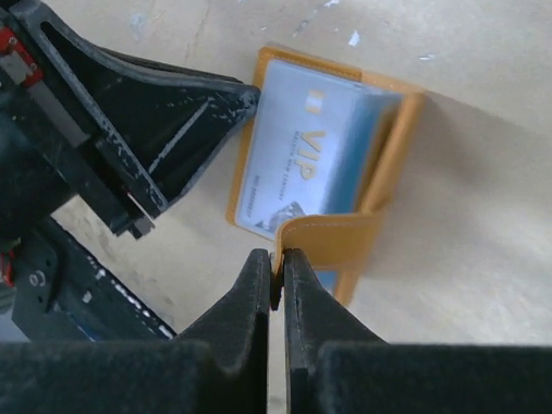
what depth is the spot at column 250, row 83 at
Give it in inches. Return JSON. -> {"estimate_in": 10.5}
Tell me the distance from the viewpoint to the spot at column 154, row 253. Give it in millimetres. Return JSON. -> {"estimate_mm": 337}
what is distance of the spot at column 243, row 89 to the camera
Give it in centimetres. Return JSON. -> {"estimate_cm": 23.6}
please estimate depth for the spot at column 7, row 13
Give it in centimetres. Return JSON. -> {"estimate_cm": 16.5}
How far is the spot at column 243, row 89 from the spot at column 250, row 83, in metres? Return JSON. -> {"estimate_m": 0.032}
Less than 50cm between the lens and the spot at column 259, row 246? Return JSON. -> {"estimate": true}
